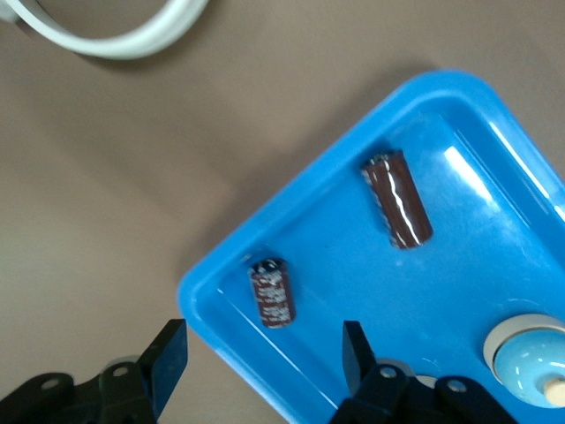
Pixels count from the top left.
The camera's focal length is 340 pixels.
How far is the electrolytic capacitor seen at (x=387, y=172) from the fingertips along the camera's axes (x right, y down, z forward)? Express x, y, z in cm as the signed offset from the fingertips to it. (7.4, -8.9, 4.8)
